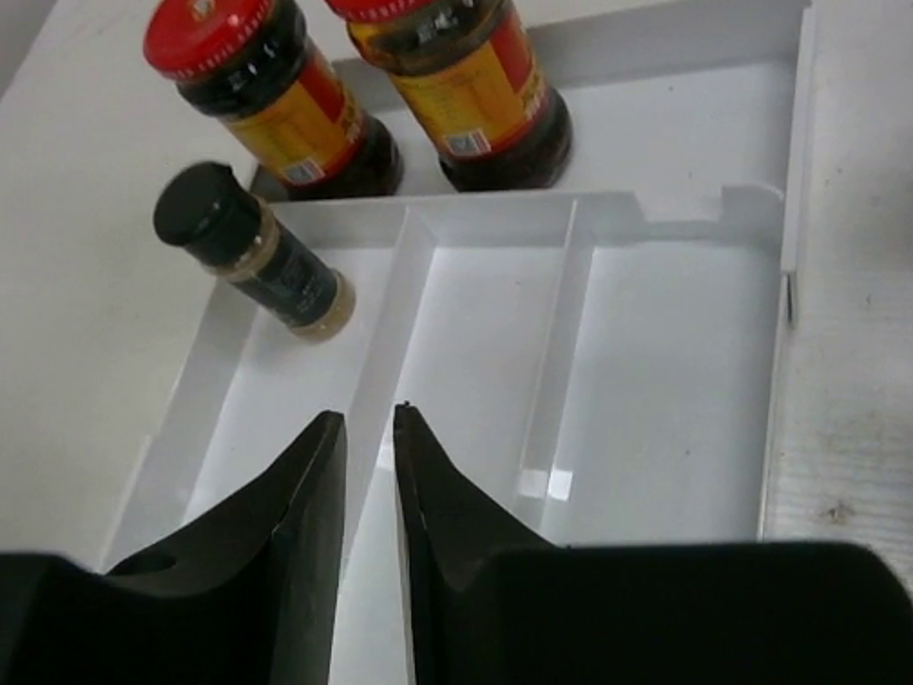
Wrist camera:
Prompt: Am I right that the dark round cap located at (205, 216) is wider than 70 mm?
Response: No.

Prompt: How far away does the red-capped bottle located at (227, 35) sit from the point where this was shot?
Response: 284 mm.

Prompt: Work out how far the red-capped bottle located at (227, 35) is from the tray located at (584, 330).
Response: 190 mm.

